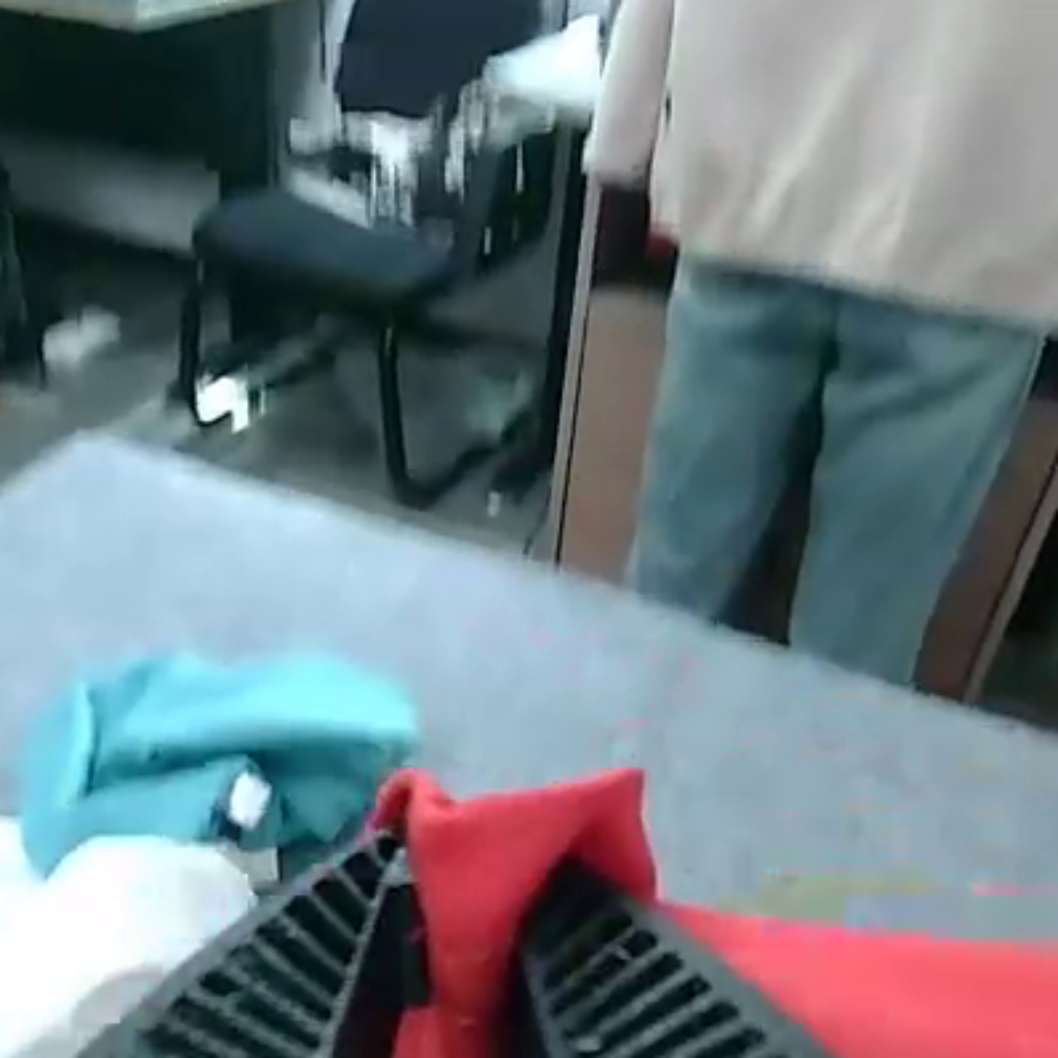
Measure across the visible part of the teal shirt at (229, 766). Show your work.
True size ≈ 14.7 cm
Endpoints: (22, 766), (401, 766)
Size in pixels = 401 − 22 = 379 px
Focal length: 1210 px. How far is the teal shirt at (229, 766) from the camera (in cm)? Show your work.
Distance from the camera = focal length × true size ÷ size in pixels = 1210 × 14.7 ÷ 379 = 46.9 cm
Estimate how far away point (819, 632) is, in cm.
116.9
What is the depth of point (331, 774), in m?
0.486
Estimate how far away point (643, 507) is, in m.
1.207
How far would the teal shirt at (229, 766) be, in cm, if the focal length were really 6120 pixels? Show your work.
Distance from the camera = focal length × true size ÷ size in pixels = 6120 × 14.7 ÷ 379 = 237.4 cm
